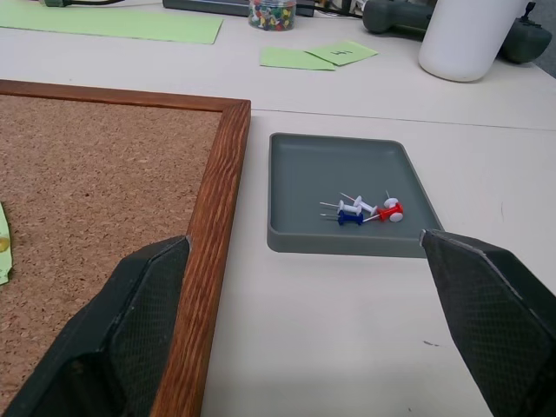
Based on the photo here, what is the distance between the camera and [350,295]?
0.16 metres

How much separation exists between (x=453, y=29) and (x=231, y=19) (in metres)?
0.28

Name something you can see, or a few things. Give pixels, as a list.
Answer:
- dark-grey tray [329,157]

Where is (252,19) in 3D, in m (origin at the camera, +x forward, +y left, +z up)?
(0.441, 0.027, 0.246)

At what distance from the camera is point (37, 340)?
120mm

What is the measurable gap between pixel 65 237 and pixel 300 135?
0.498 feet

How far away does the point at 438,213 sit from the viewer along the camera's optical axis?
21.2 centimetres

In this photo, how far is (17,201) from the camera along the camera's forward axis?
16.7 centimetres

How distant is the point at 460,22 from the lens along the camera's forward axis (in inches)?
13.31

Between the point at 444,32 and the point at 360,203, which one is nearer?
the point at 360,203

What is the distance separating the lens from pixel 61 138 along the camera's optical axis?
0.680 feet

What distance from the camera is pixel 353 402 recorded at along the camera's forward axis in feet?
0.41

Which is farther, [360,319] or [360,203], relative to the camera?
[360,203]

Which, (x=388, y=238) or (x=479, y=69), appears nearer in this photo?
(x=388, y=238)

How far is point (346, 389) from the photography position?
127 mm

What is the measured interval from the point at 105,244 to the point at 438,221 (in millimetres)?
171

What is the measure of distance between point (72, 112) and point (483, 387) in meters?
0.26

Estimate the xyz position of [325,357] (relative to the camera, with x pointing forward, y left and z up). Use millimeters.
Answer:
(136, -21, -59)
